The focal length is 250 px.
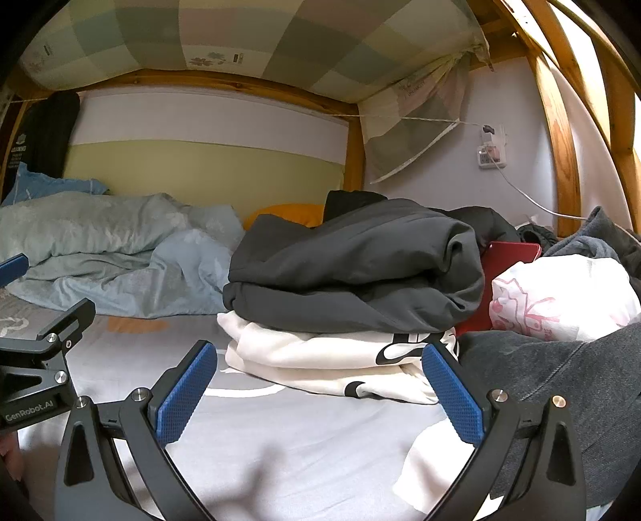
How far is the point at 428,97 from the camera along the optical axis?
26.20 inches

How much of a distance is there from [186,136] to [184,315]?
33.37 inches

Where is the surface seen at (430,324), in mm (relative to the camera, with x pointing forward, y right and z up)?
(215, 106, -51)

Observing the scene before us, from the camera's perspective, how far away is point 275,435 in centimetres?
17.6

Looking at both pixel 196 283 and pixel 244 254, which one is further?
pixel 196 283

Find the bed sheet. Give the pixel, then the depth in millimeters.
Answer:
(281, 441), 169 millimeters

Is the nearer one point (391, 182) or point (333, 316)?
point (333, 316)

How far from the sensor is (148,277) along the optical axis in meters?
0.423

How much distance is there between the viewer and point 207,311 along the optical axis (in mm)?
462

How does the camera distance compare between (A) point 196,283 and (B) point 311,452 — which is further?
(A) point 196,283

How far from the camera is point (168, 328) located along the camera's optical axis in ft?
1.169

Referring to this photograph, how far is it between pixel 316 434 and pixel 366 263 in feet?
0.535

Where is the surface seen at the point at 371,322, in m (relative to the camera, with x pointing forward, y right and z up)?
(0.222, 0.048, -0.048)

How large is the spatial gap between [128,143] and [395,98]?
1165mm

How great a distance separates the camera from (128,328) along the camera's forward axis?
0.318 metres

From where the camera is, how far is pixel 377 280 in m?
0.242

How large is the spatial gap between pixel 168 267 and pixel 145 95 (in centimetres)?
94.7

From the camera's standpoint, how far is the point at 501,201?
560 millimetres
